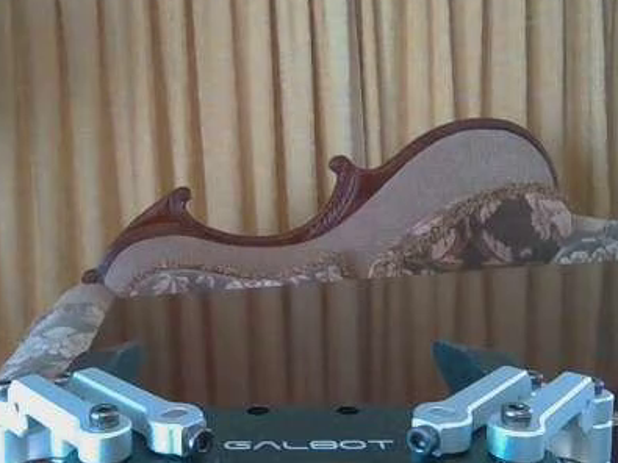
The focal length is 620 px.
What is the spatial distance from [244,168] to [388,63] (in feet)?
2.588

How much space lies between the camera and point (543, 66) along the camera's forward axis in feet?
9.449

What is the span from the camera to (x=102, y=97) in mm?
2495

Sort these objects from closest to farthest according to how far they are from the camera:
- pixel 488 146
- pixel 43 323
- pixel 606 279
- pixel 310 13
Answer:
pixel 606 279 → pixel 43 323 → pixel 488 146 → pixel 310 13

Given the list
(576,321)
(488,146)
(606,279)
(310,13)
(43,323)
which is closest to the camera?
(576,321)

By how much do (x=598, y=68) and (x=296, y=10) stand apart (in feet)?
4.611

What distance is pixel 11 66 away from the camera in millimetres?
2398

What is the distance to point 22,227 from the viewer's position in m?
2.510

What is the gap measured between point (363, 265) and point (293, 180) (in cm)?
72.1

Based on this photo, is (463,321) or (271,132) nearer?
(463,321)

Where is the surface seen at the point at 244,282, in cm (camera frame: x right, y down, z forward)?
(-20.0, 15.6, 190.4)

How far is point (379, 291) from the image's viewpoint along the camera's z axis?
901 mm

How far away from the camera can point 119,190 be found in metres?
2.570

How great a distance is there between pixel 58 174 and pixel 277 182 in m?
0.929

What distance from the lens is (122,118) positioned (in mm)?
2522

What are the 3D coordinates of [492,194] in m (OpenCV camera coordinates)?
(0.580, -0.119, 2.017)

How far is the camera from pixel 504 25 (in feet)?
9.251

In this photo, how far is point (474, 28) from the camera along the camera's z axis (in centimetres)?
279.8

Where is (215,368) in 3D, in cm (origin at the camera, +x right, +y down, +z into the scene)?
(-9.7, 14.1, 63.5)

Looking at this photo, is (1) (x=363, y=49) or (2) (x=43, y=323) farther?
(1) (x=363, y=49)

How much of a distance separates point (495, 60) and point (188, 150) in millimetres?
1444

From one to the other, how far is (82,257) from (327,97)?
4.107 ft

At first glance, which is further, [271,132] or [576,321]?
[271,132]
